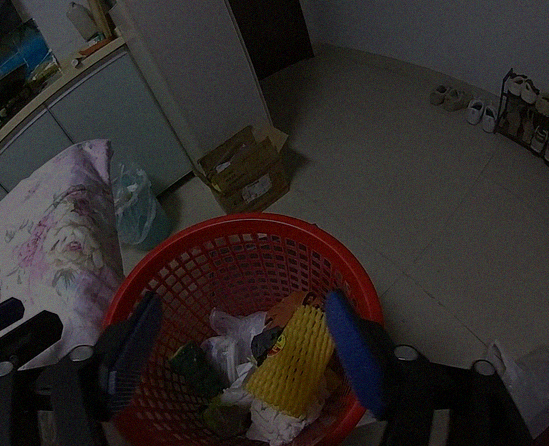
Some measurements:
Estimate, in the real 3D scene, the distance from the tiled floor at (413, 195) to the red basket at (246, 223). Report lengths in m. about 0.969 metres
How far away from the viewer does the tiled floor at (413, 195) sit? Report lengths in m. about 1.031 metres
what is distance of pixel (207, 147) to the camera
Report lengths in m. about 1.058 metres
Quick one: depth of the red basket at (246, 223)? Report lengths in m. about 0.244 metres
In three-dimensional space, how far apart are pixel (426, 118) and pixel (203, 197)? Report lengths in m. about 1.172 metres
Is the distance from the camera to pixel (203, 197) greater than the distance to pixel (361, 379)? yes
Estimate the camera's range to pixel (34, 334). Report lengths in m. about 0.102 metres
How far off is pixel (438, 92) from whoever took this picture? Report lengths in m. about 1.281 metres
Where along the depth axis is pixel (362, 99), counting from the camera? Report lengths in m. about 1.509 metres
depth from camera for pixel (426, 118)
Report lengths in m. about 1.281 metres
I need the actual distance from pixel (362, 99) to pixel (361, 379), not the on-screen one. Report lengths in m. about 1.682 metres
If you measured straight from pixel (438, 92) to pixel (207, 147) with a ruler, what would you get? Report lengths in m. about 1.226 metres
